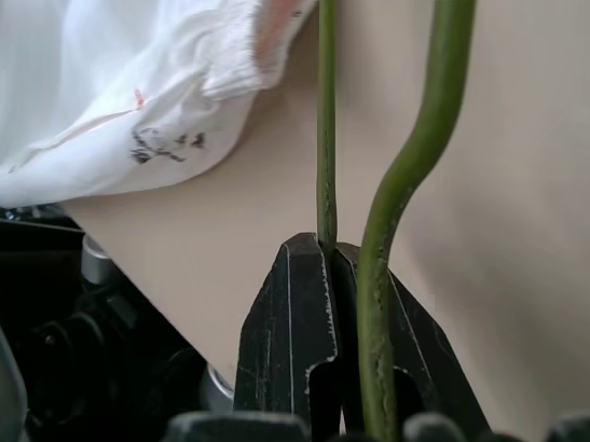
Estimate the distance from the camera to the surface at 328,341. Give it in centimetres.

6.0

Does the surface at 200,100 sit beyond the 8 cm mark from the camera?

yes

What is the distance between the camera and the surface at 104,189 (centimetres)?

20.5

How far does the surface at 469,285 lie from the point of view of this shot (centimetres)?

12.3

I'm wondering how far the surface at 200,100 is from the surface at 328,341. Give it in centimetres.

12.2

